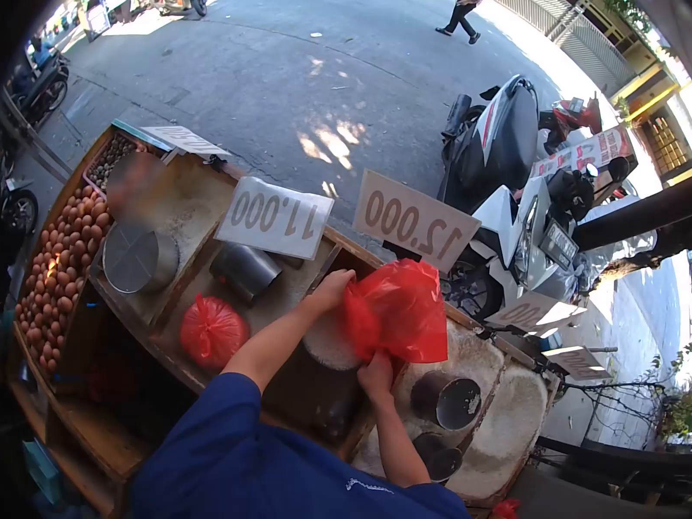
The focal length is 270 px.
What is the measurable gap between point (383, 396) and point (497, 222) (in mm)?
838

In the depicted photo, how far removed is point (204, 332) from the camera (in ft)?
1.761

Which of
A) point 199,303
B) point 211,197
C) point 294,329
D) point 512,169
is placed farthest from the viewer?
point 512,169

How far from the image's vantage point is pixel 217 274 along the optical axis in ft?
1.971

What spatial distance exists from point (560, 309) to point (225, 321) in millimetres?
763

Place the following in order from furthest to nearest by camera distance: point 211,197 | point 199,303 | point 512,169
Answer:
point 512,169
point 211,197
point 199,303

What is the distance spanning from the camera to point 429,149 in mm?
1838

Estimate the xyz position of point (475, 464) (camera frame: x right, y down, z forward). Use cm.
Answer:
(38.5, 63.1, 56.2)

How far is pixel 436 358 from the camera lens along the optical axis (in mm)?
565

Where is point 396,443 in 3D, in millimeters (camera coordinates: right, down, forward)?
(92, 359, 422)

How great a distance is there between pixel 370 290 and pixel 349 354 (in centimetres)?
16.1

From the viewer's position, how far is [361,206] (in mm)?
517

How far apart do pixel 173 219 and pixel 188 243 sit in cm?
9.7

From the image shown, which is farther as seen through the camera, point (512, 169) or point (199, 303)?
point (512, 169)

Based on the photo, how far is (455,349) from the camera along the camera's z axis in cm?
64.6

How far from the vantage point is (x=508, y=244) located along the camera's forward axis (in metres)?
0.917

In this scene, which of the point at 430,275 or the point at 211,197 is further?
the point at 211,197

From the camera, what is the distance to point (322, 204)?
20.45 inches

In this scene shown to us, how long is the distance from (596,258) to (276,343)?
173.9 centimetres

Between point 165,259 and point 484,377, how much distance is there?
972 mm

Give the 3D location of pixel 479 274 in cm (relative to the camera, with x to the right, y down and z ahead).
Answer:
(65.4, 7.1, 119.1)

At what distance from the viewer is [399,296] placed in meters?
0.564
